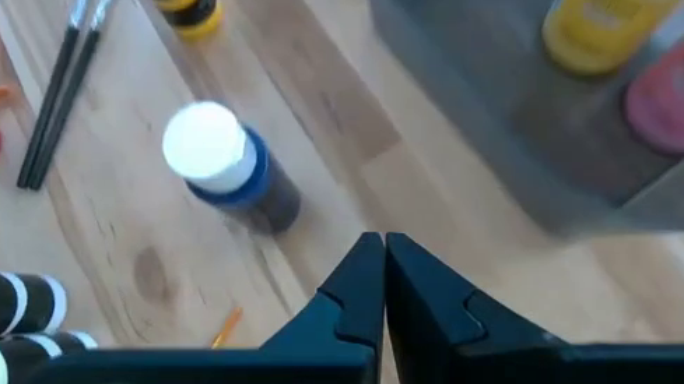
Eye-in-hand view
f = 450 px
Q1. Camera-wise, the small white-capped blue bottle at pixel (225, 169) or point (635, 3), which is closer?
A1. The small white-capped blue bottle at pixel (225, 169).

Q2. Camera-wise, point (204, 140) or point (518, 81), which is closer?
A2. Point (204, 140).

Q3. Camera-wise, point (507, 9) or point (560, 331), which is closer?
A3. Point (560, 331).

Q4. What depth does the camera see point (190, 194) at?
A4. Roughly 24.7 cm.

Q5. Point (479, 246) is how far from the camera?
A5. Roughly 23.0 cm.

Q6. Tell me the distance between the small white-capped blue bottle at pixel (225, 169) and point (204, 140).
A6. Roughly 1.2 cm.

